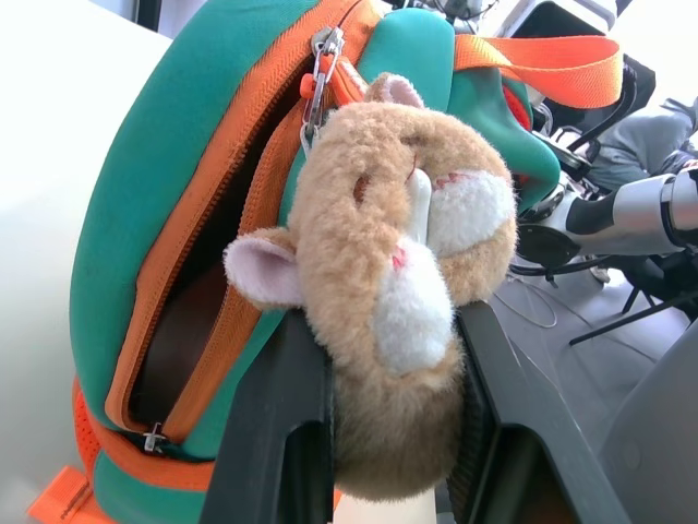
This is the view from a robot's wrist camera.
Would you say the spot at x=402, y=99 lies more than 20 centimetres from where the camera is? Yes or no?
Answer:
No.
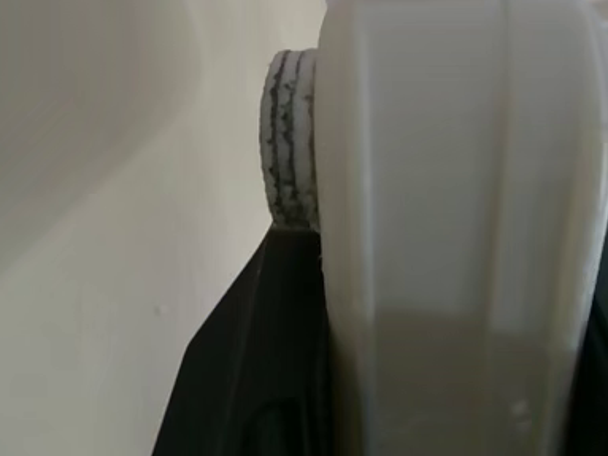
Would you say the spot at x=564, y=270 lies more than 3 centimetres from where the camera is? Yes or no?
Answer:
Yes.
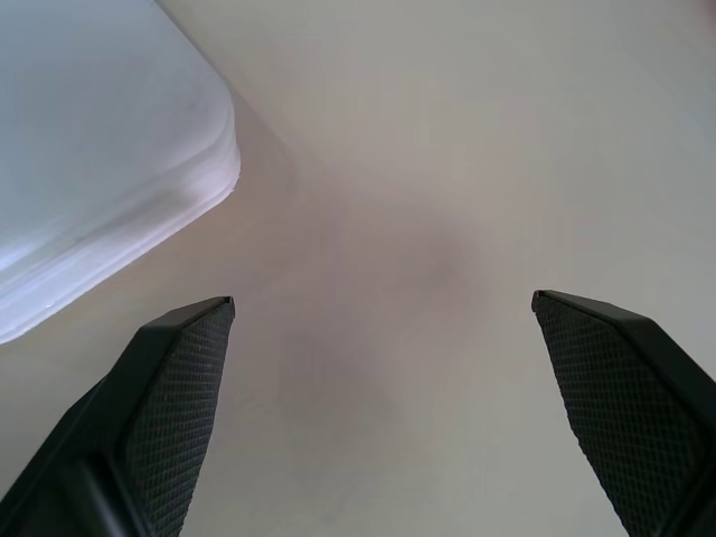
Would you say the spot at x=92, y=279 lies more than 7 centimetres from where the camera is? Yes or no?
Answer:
Yes.
